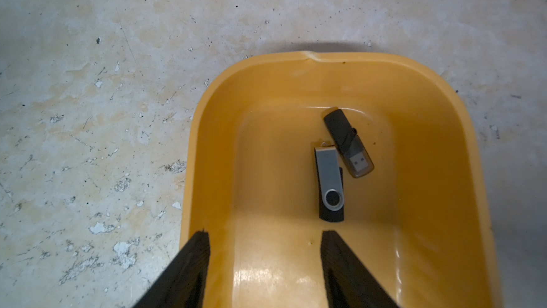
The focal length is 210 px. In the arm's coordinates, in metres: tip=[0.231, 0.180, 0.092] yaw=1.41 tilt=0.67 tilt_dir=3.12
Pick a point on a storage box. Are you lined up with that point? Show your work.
Storage box: at (434, 174)
Where the gripper would land if it went straight down: (271, 212)
Gap right in the picture: about 0.107 m
Gap up in the picture: about 0.031 m
Picture right, in the arm's axes = (cos(yaw), sin(yaw)) = (cos(1.41), sin(1.41)) = (0.160, 0.987)
Picture up, in the arm's axes = (-sin(yaw), cos(yaw)) = (-0.987, 0.160)
Move = gap right * picture right + gap up * picture up = 0.107 * (0.160, 0.987) + 0.031 * (-0.987, 0.160) = (-0.013, 0.111) m
Goal = tip + move = (0.231, 0.180) + (-0.013, 0.111) = (0.218, 0.291) m
Distance to move = sqrt((-0.013)^2 + 0.111^2) = 0.112 m
Lined up (within 0.02 m)? 0.112 >= 0.02, so no
